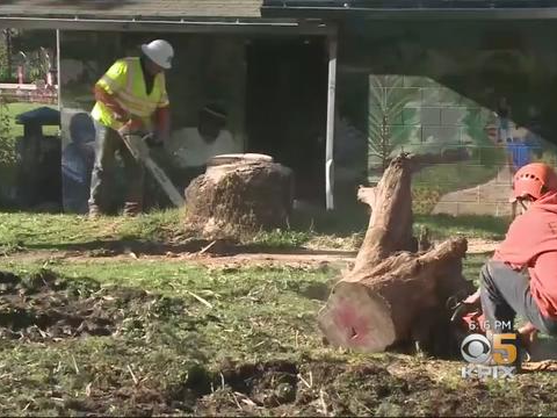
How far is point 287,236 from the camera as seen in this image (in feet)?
37.4

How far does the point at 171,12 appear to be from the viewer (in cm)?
1357

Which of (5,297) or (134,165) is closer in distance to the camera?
(5,297)

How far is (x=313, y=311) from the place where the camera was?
25.8 ft

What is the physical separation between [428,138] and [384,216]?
6427mm

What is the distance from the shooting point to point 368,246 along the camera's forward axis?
7.16 m

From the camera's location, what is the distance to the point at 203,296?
8.28 meters

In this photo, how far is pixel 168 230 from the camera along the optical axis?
464 inches

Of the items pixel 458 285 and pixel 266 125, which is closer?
pixel 458 285

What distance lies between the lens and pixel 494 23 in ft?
42.9

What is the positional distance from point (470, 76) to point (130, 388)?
342 inches

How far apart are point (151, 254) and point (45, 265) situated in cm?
119

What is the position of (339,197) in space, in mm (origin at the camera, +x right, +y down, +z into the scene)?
(768, -139, 13716)

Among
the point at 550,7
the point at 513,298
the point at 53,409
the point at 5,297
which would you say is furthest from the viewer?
the point at 550,7

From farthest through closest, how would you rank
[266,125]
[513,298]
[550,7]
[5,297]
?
[266,125]
[550,7]
[5,297]
[513,298]

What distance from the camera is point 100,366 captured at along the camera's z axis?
5.98 meters

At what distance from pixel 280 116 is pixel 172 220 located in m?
3.60

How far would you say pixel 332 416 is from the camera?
530 centimetres

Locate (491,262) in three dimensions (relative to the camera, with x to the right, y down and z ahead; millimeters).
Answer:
(1249, 316, 6383)

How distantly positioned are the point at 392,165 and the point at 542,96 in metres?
6.40

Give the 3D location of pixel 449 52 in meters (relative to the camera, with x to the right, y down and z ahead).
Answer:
(2.09, -1.91, 13.31)

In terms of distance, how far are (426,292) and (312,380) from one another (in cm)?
126

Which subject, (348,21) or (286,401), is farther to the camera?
(348,21)
